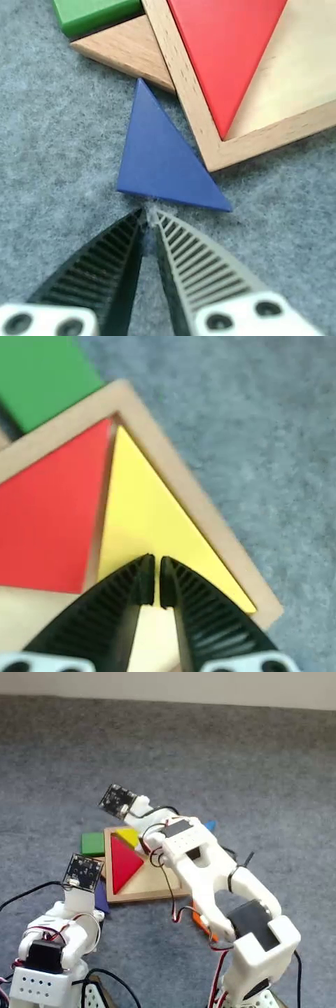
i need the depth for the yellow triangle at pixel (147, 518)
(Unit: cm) around 12.7 centimeters
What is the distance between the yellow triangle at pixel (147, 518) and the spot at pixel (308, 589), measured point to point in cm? around 9.3 centimeters
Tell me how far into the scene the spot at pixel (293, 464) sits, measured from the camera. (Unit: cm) around 15.5 centimeters
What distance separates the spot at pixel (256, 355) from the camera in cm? around 14.8 centimeters
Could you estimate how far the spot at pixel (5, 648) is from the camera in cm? around 12.3 centimeters
